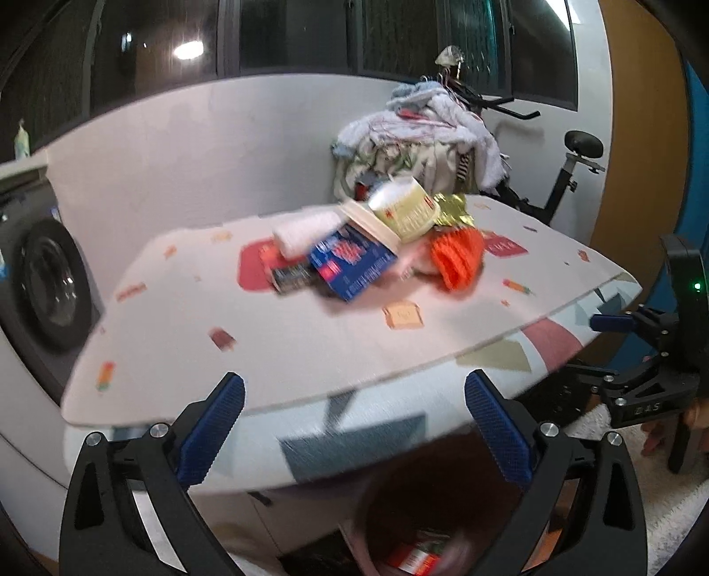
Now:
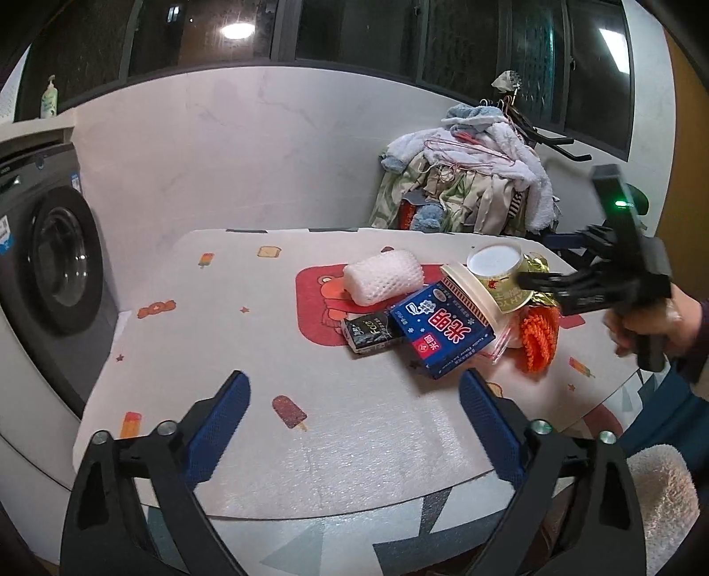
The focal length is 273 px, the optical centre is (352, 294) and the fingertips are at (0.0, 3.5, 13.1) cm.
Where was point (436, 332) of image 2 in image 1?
[337, 259]
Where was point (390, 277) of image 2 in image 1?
[311, 231]
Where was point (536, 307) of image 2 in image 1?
[444, 231]
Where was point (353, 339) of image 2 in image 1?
[276, 280]
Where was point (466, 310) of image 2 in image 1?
[366, 240]
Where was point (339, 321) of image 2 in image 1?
[271, 274]
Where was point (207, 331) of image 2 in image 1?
[168, 298]
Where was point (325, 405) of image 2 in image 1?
[251, 331]
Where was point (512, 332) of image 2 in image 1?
[423, 257]
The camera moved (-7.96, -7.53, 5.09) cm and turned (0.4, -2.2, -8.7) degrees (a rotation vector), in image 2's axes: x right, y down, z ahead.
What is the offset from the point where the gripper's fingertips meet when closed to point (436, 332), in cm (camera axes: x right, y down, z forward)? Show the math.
Same point in image 1: (337, 259)
Lens distortion: small
With the camera's turn undone = (337, 259) rotated by (-0.4, 2.2, 8.7) degrees = (353, 260)
Parallax in x = 353 - 436 = -83 px
Pixels from centre = 353 - 352 = 1 px
Depth = (focal length * move right - pixels from centre * move ahead) / parallax = (273 * (-7.96) - 1 * 5.09) / (-83) = (-2173.08 - 5.09) / (-83) = -2178.17 / (-83) = 26.2 cm
Right of the camera ≈ 8.4 cm
Down from the camera ≈ 3.8 cm
Offset = (right, down, depth) - fingertips = (8.4, 3.8, 26.2) - (0.0, 3.5, 13.1) = (8.4, 0.3, 13.1) cm
Would the fingertips close on that exact spot? no
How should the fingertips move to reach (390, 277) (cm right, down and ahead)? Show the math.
Same point in image 1: (311, 231)
Lens distortion: small
With the camera's turn undone = (311, 231) rotated by (-0.4, 2.2, 8.7) degrees = (331, 229)
Parallax in x = 331 - 390 = -59 px
Pixels from centre = 331 - 352 = -21 px
Depth = (focal length * move right - pixels from centre * move ahead) / parallax = (273 * (-7.96) - (-21) * 5.09) / (-59) = (-2173.08 - (-106.89)) / (-59) = -2066.19 / (-59) = 35.0 cm
Right of the camera = (x - centre x) * depth / focal length = (390 - 352) * 35.0 / 273 = 4.9 cm
Down from the camera = (y - centre y) * depth / focal length = (277 - 294) * 35.0 / 273 = -2.2 cm
Offset = (right, down, depth) - fingertips = (4.9, -2.2, 35.0) - (0.0, 3.5, 13.1) = (4.9, -5.7, 21.9) cm
Would the fingertips close on that exact spot? no
